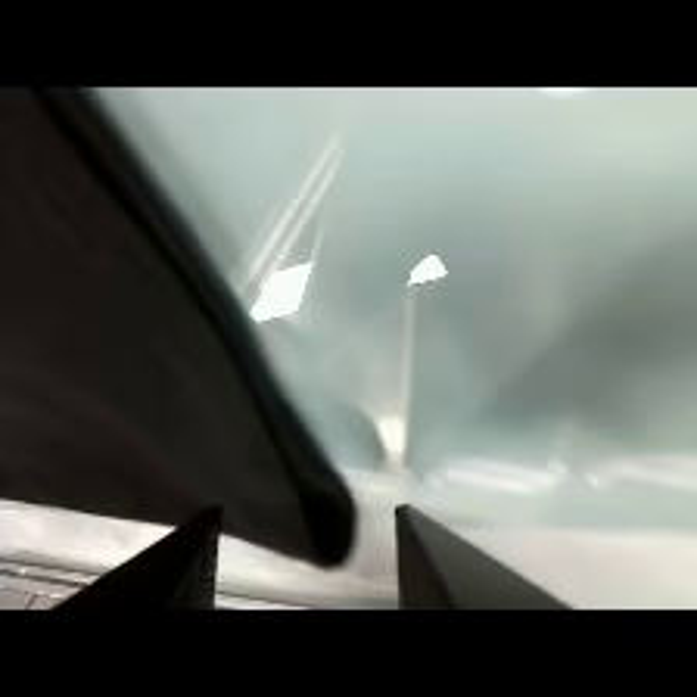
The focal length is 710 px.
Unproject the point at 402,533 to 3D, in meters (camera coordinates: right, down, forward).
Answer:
(0.026, 0.038, 0.187)

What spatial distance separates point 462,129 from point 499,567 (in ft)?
0.293

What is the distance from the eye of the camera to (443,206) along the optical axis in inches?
5.40

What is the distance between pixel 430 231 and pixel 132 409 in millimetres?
142

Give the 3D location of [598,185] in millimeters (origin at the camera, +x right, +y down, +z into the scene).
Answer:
(51, -35, 123)

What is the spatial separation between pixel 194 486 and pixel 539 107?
20.2 cm

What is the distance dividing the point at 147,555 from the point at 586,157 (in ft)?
0.380

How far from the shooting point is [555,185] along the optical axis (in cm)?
12.6

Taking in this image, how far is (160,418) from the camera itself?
247 mm

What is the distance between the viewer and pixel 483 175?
0.424 ft

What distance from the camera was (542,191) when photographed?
12.7cm

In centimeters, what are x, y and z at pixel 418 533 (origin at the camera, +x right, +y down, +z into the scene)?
(2.8, 3.6, 17.4)

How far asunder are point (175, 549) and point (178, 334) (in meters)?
0.069

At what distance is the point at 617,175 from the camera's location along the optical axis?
0.396 feet

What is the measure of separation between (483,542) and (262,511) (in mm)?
86

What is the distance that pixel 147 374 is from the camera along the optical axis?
228mm

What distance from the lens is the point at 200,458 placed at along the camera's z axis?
260mm

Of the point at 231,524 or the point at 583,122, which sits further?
the point at 231,524

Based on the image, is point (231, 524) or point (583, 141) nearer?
point (583, 141)

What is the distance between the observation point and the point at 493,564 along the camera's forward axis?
0.154 metres
